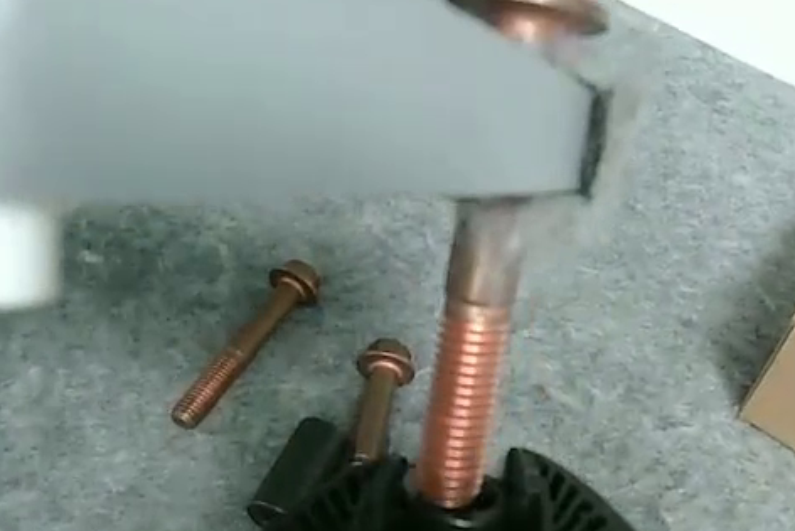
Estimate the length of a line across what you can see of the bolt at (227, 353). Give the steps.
Physical span ≈ 7.3 cm
Edge pixels: (170, 413), (311, 268)
Span in pixels = √((311 − 170)² + (413 − 268)²) = 202 px
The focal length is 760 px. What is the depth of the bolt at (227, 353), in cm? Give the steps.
Distance = focal length × physical span ÷ span in pixels = 760 × 7.3 ÷ 202 = 27.5 cm
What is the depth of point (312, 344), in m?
0.279
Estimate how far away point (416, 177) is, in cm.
6.9
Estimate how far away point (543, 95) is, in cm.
8.2
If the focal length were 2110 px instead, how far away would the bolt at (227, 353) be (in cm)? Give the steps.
Distance = focal length × physical span ÷ span in pixels = 2110 × 7.3 ÷ 202 = 76.3 cm
